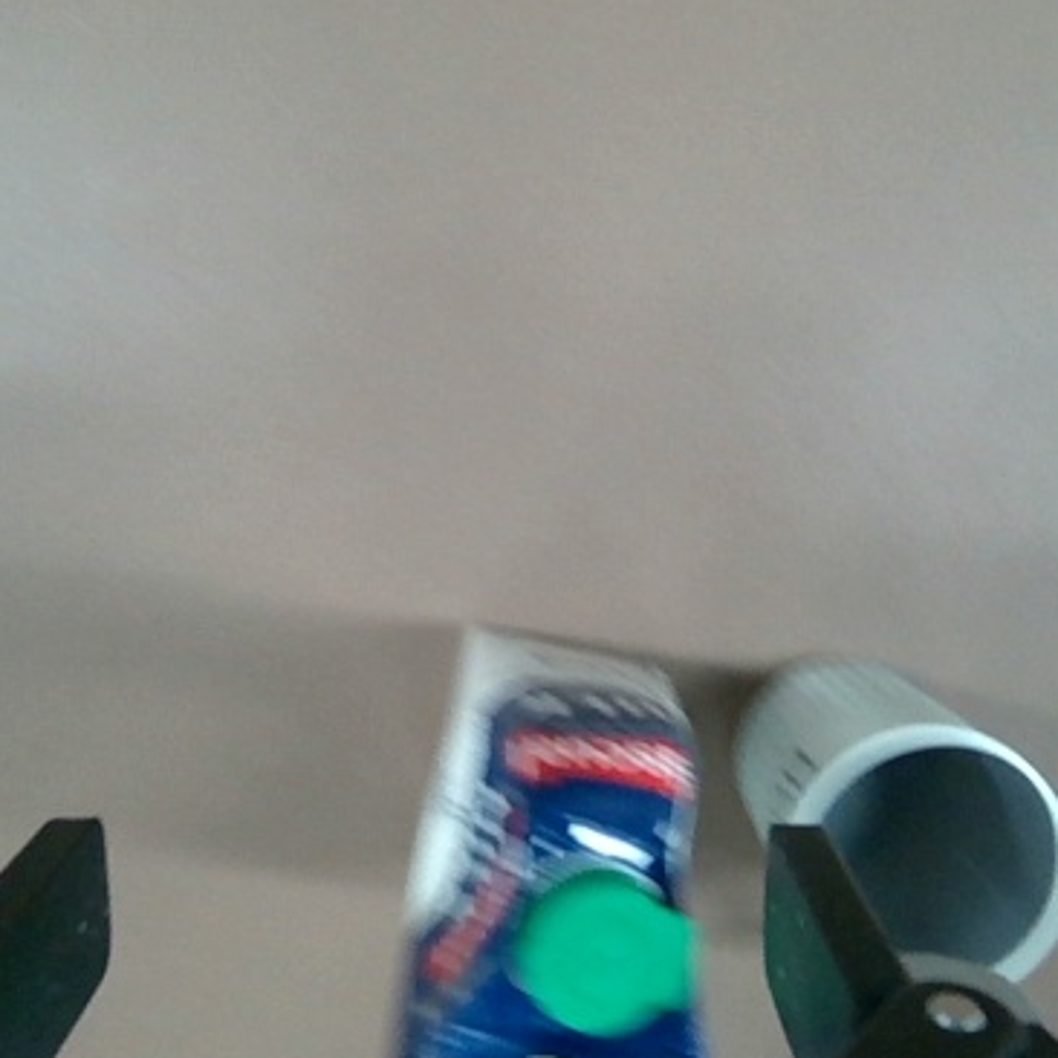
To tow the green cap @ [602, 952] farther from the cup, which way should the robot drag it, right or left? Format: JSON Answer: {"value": "left"}
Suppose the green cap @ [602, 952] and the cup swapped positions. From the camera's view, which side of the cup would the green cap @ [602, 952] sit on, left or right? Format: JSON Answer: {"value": "right"}
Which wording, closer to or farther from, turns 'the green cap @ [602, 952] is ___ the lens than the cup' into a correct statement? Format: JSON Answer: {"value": "closer to"}
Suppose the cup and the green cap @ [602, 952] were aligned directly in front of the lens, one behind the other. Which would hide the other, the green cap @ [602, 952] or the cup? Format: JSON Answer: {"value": "the green cap"}
